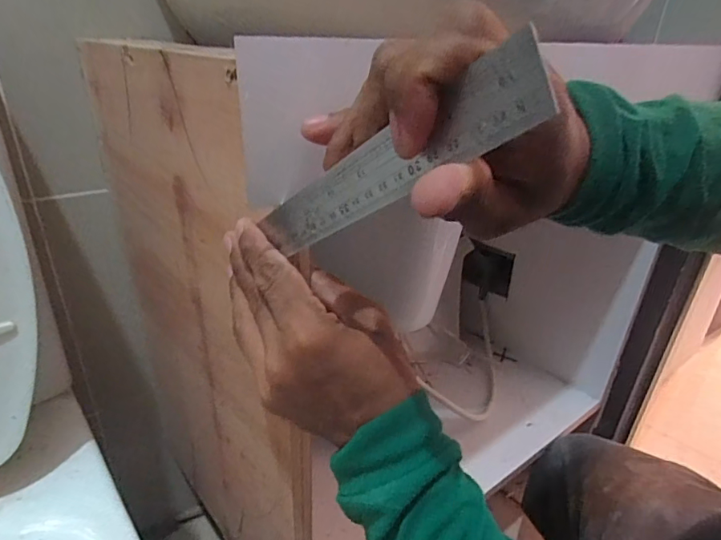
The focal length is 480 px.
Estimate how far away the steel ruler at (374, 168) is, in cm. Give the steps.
Edge pixels: (281, 254), (547, 66)
Physical size ≈ 14.3 cm
Size in pixels = √((547 - 281)² + (254 - 66)²) = 326 px
Distance from the camera = focal length × physical size / size in pixels = 480 × 14.3 / 326 = 21.1 cm
